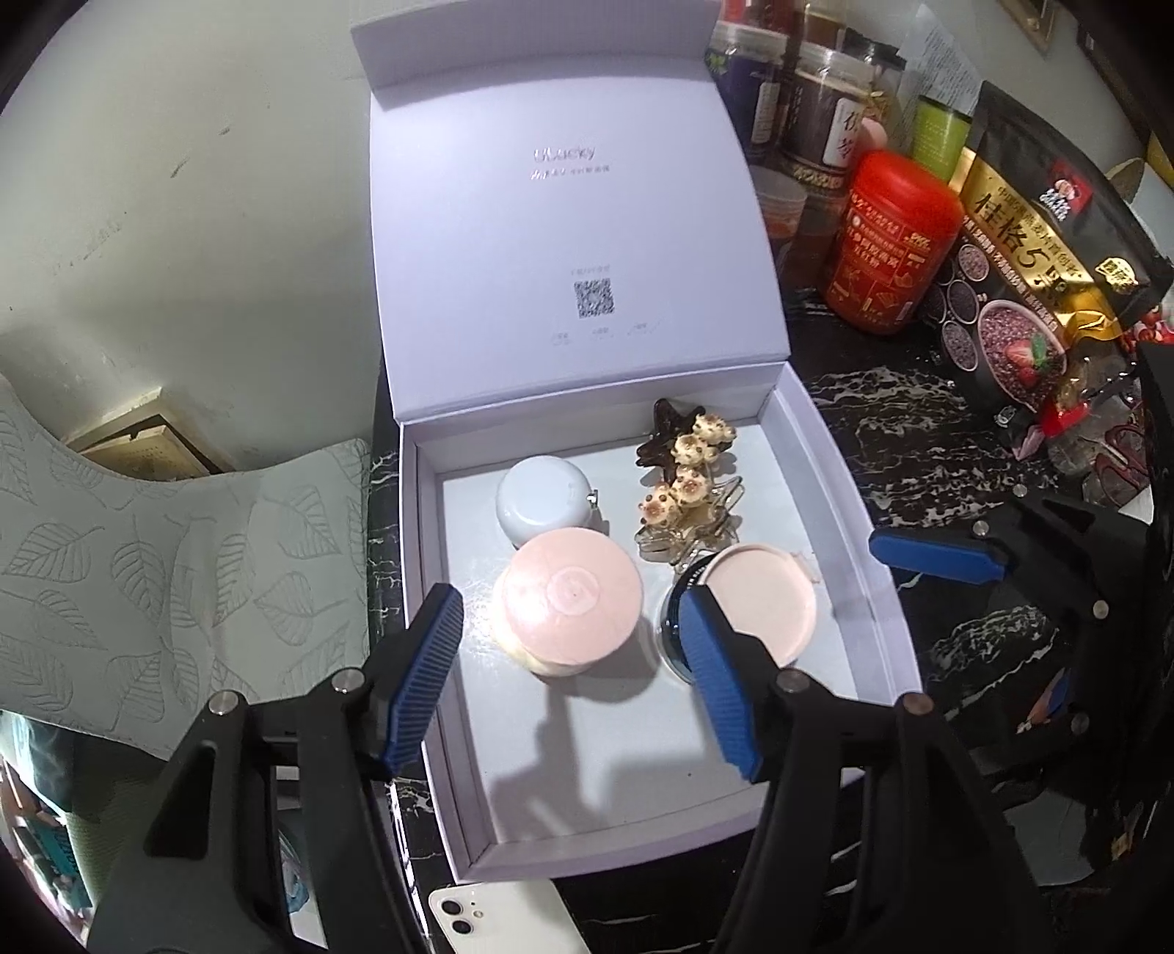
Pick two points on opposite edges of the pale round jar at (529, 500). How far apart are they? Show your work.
Actual span ≈ 4.8 cm
Endpoints: (496, 512), (588, 482)
Apparent span = √((588 − 496)² + (512 − 482)²) = 97 px
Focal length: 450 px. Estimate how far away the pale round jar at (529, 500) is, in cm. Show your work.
Depth = focal length × actual span / apparent span = 450 × 4.8 / 97 = 22.3 cm
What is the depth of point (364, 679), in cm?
7.4
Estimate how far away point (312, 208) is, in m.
0.333
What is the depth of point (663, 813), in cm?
17.6
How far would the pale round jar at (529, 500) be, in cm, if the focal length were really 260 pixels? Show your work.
Depth = focal length × actual span / apparent span = 260 × 4.8 / 97 = 12.9 cm
